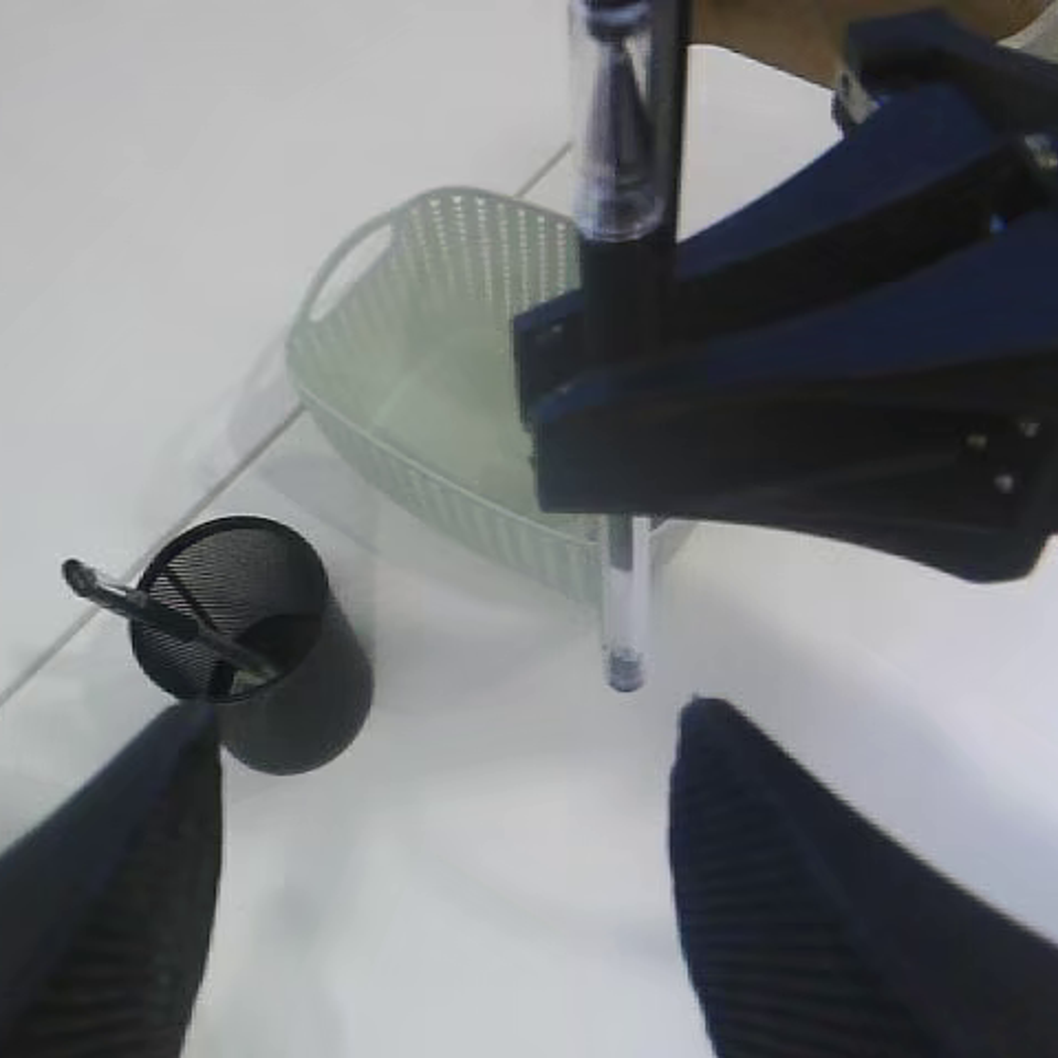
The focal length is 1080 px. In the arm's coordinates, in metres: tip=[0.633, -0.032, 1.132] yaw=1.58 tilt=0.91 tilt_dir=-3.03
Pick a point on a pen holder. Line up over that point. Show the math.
Pen holder: pixel (261, 640)
Spot straight below the gripper: (547, 1039)
Offset right in the image ≈ -0.131 m
Offset up in the image ≈ 0.172 m
Image right, in the arm's axes = (cos(yaw), sin(yaw)) = (cos(1.58), sin(1.58)) = (-0.009, 1.000)
Image up, in the arm's axes = (-sin(yaw), cos(yaw)) = (-1.000, -0.009)
Move = offset right * image right + offset up * image up = -0.131 * (-0.009, 1.000) + 0.172 * (-1.000, -0.009) = (-0.171, -0.133) m
Target = tip + move = (0.633, -0.032) + (-0.171, -0.133) = (0.462, -0.165) m
Distance to move = sqrt((-0.171)^2 + (-0.133)^2) = 0.217 m
Lined up before moving (within 0.02 m)? 0.217 >= 0.02, so no
